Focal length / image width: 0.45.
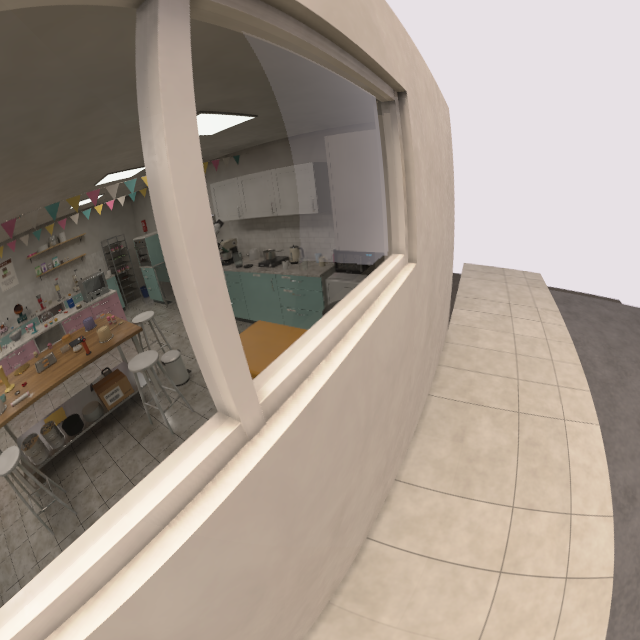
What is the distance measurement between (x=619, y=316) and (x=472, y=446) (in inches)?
168.69

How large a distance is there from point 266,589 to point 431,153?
6.470 ft

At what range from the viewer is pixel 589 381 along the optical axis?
2.18 meters

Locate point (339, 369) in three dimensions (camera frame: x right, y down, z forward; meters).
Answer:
(0.043, 0.110, 0.634)

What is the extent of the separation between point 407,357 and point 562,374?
2582 mm

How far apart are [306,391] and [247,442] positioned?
0.526ft

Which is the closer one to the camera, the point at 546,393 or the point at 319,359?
the point at 319,359

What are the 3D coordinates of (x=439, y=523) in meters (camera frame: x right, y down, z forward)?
(0.783, 1.333, 1.457)

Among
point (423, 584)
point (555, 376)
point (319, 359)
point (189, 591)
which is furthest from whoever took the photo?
point (555, 376)

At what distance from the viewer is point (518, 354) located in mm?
2865

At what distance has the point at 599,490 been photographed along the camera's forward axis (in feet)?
3.88

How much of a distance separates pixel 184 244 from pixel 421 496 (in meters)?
2.09

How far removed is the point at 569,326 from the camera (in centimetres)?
315.9

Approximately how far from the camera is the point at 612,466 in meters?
1.29

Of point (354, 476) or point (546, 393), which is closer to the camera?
point (354, 476)

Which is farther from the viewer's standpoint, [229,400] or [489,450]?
[489,450]

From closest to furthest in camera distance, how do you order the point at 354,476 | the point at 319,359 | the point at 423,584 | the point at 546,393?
the point at 319,359
the point at 354,476
the point at 423,584
the point at 546,393

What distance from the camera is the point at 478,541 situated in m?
1.26

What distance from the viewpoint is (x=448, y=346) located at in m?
3.23

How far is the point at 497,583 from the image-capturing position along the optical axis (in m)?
0.96

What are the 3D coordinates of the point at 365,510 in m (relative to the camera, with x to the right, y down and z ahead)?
(0.226, 0.947, 1.213)

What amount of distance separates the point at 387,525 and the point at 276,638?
111.8 centimetres

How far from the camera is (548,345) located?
113.86 inches
